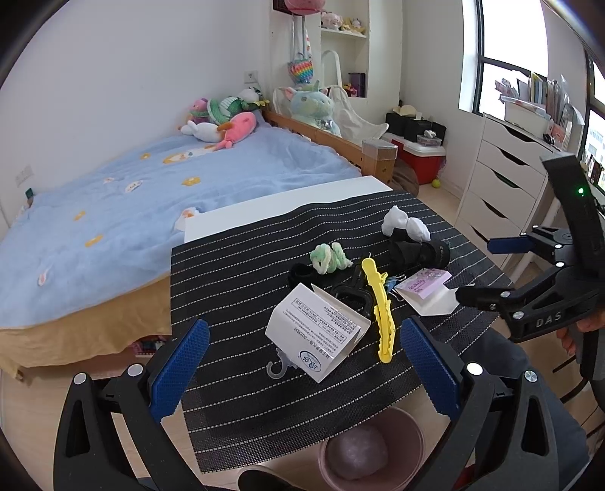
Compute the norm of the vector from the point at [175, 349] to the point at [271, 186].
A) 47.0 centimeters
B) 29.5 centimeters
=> A
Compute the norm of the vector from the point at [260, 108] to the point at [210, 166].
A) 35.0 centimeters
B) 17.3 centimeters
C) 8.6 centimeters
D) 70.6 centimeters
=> D
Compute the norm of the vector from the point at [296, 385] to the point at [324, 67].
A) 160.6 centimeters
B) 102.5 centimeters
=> A
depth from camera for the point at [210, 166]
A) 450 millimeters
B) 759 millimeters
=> B
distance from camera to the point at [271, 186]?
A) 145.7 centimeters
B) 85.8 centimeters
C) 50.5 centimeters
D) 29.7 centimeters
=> C
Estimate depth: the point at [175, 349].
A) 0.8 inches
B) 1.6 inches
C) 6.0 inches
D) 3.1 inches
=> D
